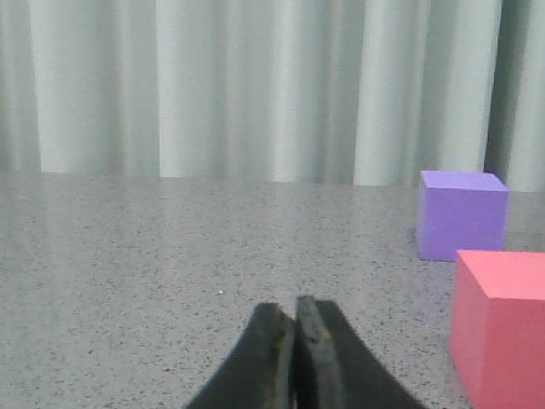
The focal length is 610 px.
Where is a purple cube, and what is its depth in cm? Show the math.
Location: (462, 212)
Edges: (418, 214), (505, 218)
Span in pixels = √((505 − 418)² + (218 − 214)²) = 87 px
Actual span ≈ 6.5 cm
Depth = focal length × actual span ÷ span in pixels = 610 × 6.5 ÷ 87 = 45.6 cm
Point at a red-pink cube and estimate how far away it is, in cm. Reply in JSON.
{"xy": [534, 329], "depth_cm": 27.8}
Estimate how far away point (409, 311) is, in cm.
39.4
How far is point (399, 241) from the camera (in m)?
0.523
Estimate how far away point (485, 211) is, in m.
0.467
